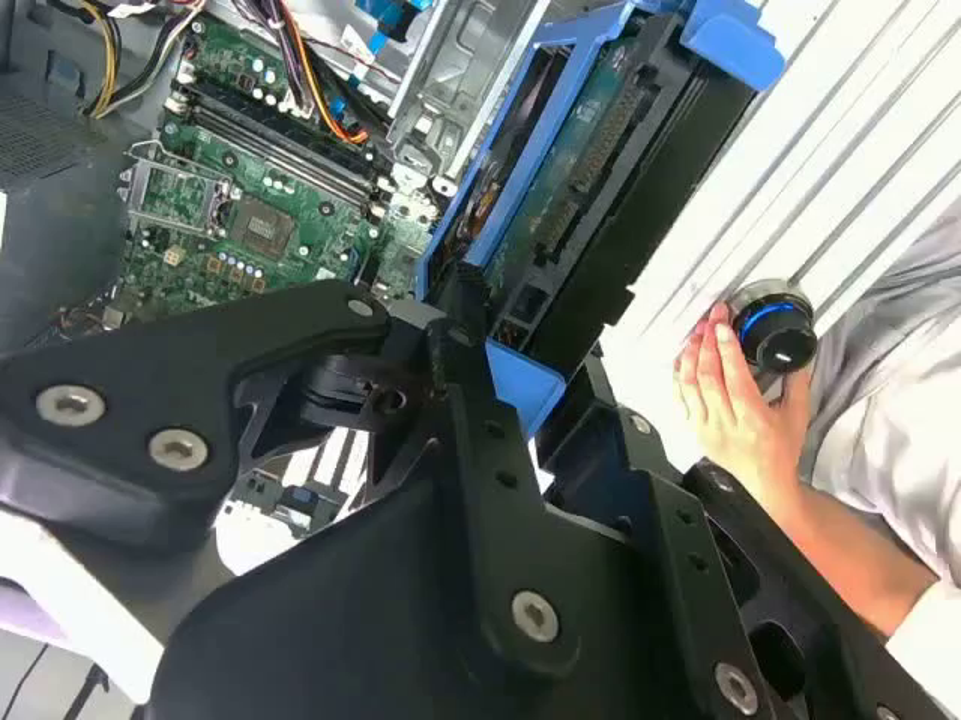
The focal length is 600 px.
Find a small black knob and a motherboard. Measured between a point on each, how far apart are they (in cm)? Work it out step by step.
Small black knob: pixel (772, 323), depth ≈ 45.7 cm
Motherboard: pixel (251, 203), depth ≈ 44.2 cm
Offset in the image plane ≈ 40.5 cm
Depth offset = 45.7 - 44.2 = 1.5 cm
Straight-line distance = √(offset in the image plane² + depth offset²) = √(40.5² + 1.5²) = 40.5 cm
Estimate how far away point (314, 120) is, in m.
0.40
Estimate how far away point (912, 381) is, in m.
0.61
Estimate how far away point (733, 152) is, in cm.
43.3
